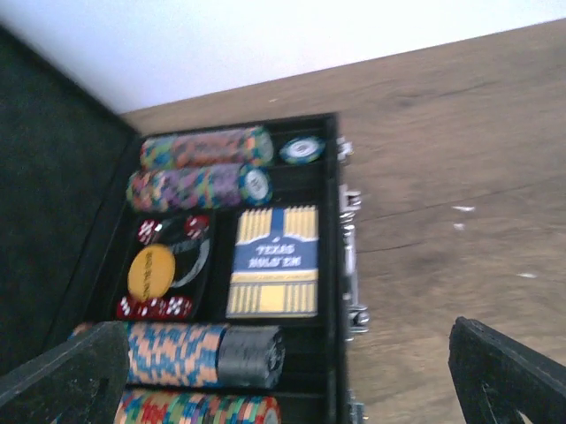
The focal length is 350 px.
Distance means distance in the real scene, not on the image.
As the crow flies, the spot at (15, 205) to the spot at (61, 30) is 21.6 cm.
The spot at (71, 389) sits 7.1 cm from the camera.
Looking through the camera, the spot at (334, 287) is about 23.6 cm away.
Relative to the camera, the spot at (61, 30) sits at a depth of 35.9 cm.
How much farther the spot at (493, 230) is than the spot at (16, 296) from the camera: 4.4 cm.
Looking through the camera, the spot at (462, 170) is about 32.3 cm away.
Measured from the camera, the spot at (15, 205) is 25.5 cm away.
The spot at (493, 230) and the spot at (71, 389) sit about 30.6 cm from each other.
